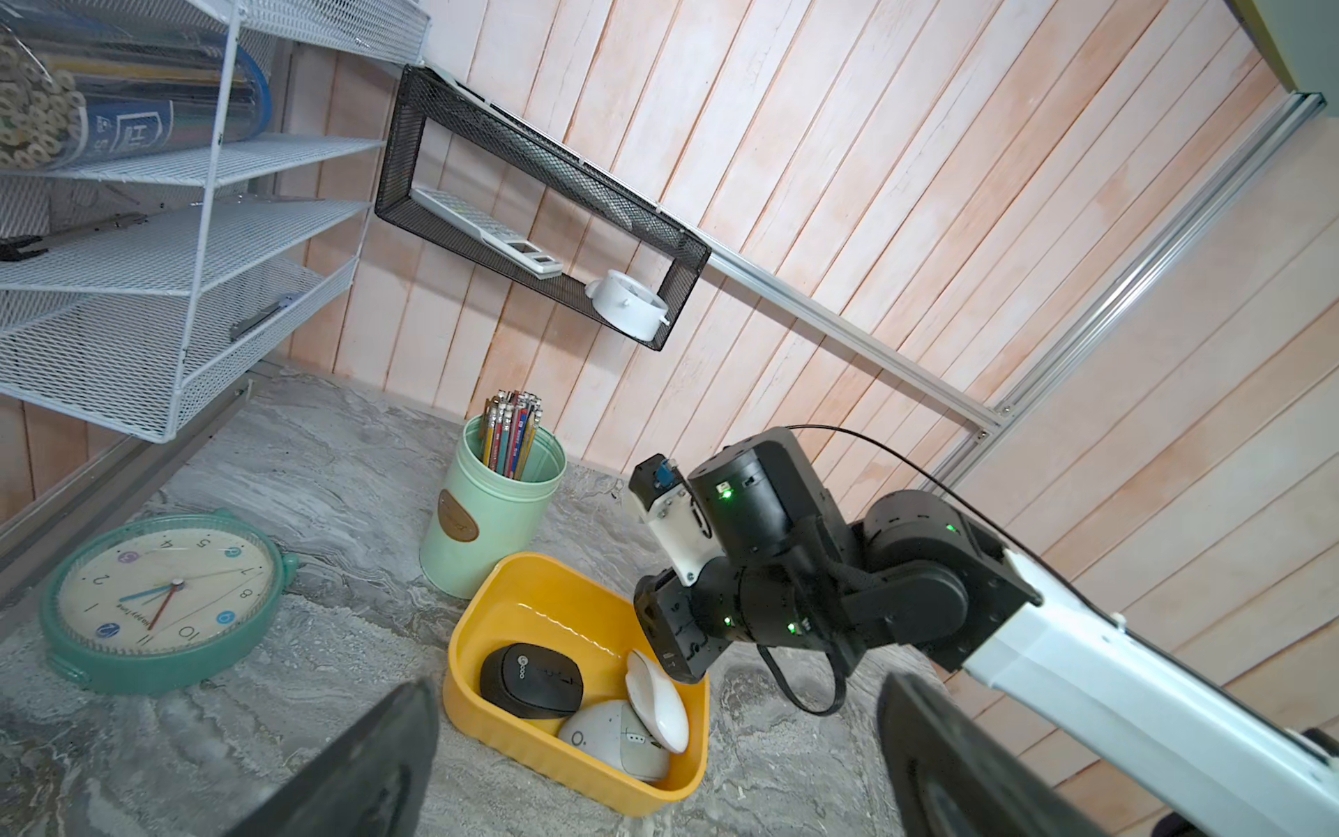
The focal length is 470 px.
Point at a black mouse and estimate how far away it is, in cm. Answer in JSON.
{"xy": [527, 678], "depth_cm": 41.6}
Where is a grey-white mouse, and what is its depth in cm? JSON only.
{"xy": [607, 730], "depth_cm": 40.8}
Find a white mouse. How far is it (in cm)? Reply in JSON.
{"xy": [653, 692], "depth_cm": 43.2}
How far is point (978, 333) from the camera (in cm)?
77.8
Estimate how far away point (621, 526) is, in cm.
67.9
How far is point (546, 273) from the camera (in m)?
0.528
